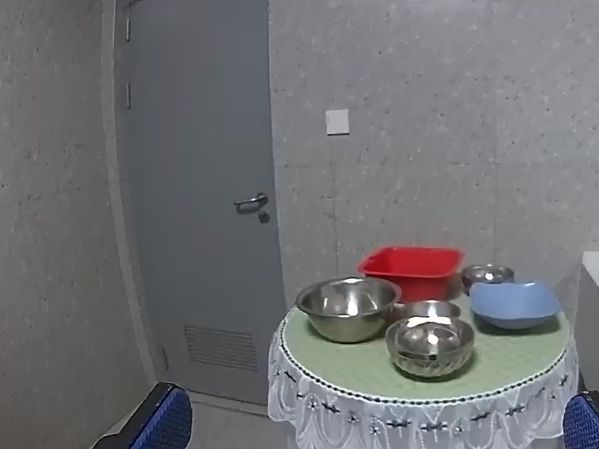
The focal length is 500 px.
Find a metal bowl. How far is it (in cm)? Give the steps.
Pixel: (424, 345)
Endpoints: (387, 346), (473, 349)
Size in the image = sqrt((473 - 387)^2 + (349 - 346)^2) = 86 px
Real size ≈ 11.7 cm
Distance from the camera = focal length * real size / size in the image = 500 * 11.7 / 86 = 68.0 cm
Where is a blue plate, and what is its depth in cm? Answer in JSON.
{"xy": [516, 307], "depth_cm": 83.8}
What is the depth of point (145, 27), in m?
1.782
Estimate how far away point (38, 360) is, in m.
1.610
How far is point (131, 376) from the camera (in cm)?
214.3
